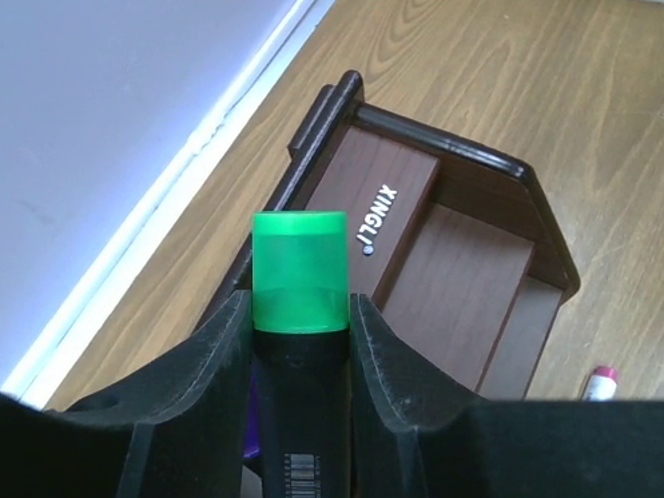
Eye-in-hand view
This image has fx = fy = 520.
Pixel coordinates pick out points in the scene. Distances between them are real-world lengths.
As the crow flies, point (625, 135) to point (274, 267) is 30cm.
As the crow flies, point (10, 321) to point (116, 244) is 8cm.
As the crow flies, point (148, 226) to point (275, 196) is 20cm.
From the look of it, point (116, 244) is 36cm from the camera.
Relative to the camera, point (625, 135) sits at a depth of 34cm.
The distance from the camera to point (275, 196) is 19cm.
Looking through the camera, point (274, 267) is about 13cm away.
